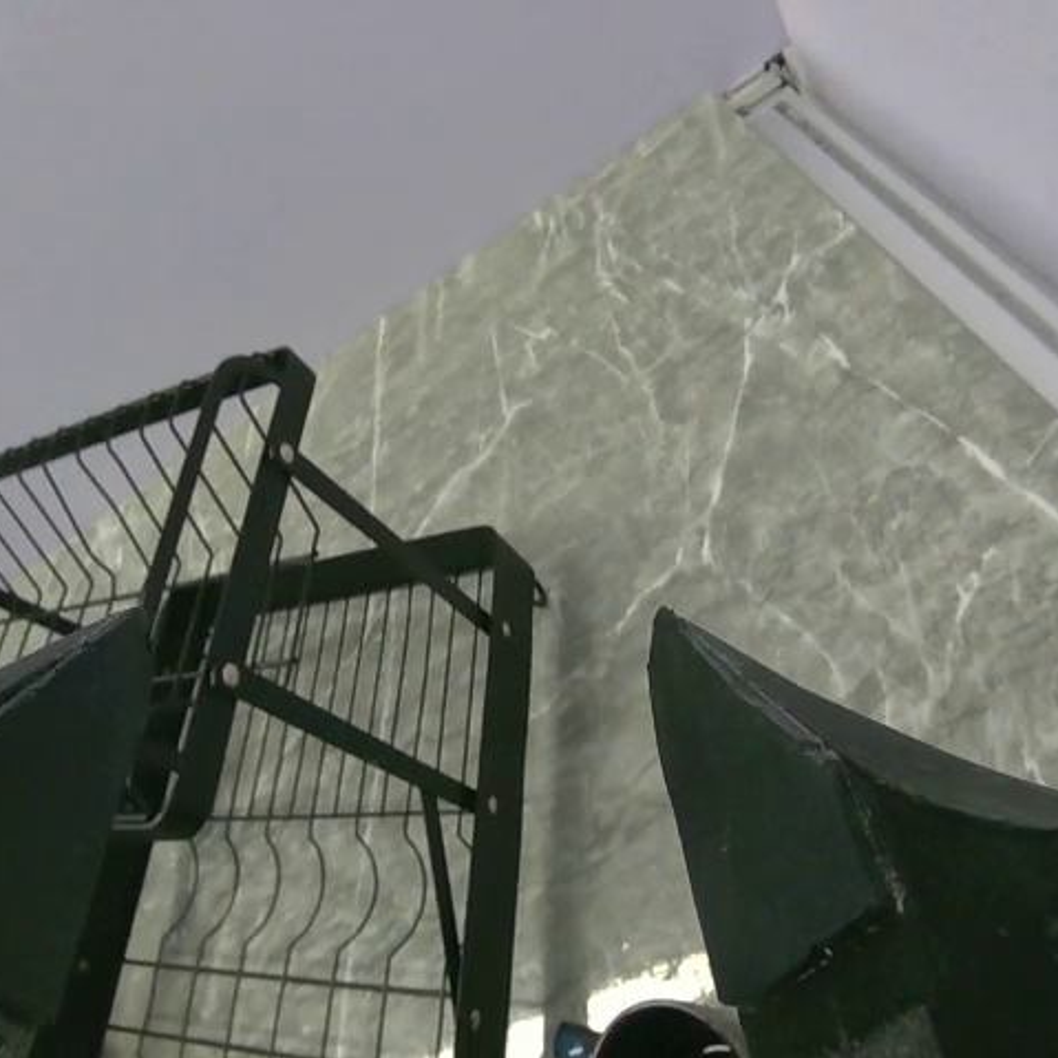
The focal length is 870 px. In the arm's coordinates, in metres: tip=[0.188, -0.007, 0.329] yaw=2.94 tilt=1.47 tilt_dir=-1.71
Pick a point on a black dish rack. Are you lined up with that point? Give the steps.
Black dish rack: at (308, 893)
Where the gripper would land if lowered straight down: (829, 909)
Error right in the picture ≈ -0.295 m
Error up in the picture ≈ 0.034 m
Picture right, in the arm's axes = (cos(yaw), sin(yaw)) = (cos(2.94), sin(2.94)) = (-0.980, 0.200)
Picture up, in the arm's axes = (-sin(yaw), cos(yaw)) = (-0.200, -0.980)
Move = error right × picture right + error up × picture up = -0.295 × (-0.980, 0.200) + 0.034 × (-0.200, -0.980) = (0.282, -0.092) m
Target = tip + move = (0.188, -0.007) + (0.282, -0.092) = (0.470, -0.099) m
Length of the move = √(0.282² + (-0.092)²) = 0.297 m
Lined up (within 0.02 m)? 0.297 ≥ 0.02, so no
